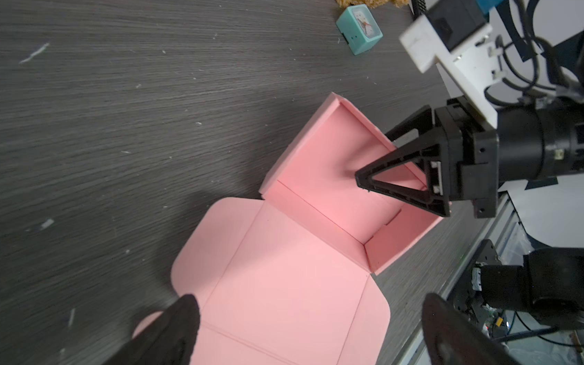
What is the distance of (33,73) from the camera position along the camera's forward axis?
17.5 cm

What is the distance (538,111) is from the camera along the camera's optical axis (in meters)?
0.150

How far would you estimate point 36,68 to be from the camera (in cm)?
17.6

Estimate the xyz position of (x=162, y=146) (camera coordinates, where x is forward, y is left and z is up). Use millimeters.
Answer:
(204, 109, 29)

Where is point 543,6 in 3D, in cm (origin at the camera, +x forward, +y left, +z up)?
(41.4, -50.1, 32.7)

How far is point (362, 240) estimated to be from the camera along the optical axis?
0.271 m

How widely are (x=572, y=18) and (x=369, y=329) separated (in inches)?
25.32

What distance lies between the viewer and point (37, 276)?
6.06 inches

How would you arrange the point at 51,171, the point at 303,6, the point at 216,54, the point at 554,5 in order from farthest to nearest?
the point at 554,5, the point at 303,6, the point at 216,54, the point at 51,171

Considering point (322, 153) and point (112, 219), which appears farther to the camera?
point (322, 153)

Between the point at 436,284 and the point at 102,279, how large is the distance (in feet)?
1.279

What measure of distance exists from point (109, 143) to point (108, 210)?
49 millimetres

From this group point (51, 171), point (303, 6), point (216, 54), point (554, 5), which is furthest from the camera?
point (554, 5)

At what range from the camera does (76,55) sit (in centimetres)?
18.9

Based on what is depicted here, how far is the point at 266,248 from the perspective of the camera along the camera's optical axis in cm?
19.9

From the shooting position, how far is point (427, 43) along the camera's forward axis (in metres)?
0.152

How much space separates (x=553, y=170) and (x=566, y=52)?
1.609 ft

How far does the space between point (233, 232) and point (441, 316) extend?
0.496 feet

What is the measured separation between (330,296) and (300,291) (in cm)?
3.1

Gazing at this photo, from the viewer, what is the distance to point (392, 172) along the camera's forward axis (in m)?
0.218

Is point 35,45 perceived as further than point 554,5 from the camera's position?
No

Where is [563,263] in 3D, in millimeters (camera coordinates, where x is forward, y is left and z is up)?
(275, -349, -98)
